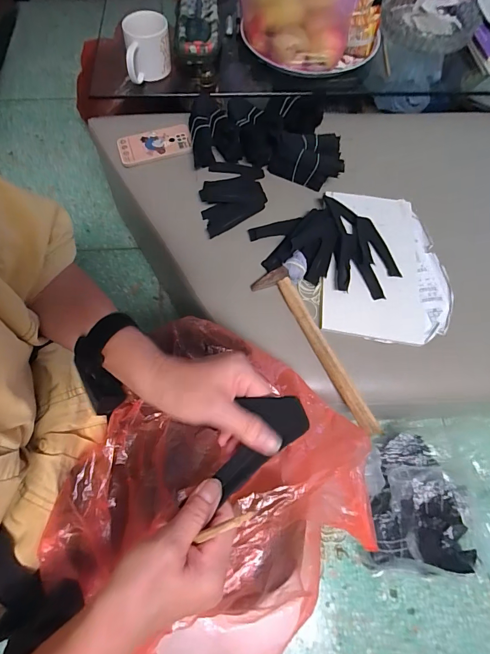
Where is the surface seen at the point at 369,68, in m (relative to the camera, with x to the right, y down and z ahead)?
(0.300, -0.639, 0.847)

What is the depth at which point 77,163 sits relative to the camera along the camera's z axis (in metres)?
1.105

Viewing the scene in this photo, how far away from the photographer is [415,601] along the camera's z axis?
84.2 cm

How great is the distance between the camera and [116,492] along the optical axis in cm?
37.8

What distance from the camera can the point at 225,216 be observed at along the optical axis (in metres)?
0.650

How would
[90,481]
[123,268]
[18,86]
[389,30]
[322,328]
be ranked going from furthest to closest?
1. [18,86]
2. [123,268]
3. [389,30]
4. [322,328]
5. [90,481]

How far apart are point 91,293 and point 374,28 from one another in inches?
33.39

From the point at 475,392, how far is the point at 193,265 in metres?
0.523

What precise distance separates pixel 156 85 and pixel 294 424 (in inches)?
30.90

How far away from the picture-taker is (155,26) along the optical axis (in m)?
0.630

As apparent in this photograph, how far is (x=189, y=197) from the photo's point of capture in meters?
0.666

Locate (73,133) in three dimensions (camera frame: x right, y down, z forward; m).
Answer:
(-0.609, -0.690, 1.139)

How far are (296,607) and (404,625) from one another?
1.705 feet

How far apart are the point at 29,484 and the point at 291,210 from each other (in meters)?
0.584

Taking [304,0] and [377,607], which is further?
[377,607]

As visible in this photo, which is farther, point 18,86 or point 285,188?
point 18,86

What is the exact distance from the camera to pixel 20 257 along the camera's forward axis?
0.955ft

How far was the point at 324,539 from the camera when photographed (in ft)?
2.785

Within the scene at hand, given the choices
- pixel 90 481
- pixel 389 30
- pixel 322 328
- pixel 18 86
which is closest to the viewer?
pixel 90 481

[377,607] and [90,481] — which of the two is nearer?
[90,481]

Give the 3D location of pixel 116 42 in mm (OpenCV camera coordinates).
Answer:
(-384, -844, 939)

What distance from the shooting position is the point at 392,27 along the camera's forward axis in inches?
30.39

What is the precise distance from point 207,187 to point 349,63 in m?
0.461
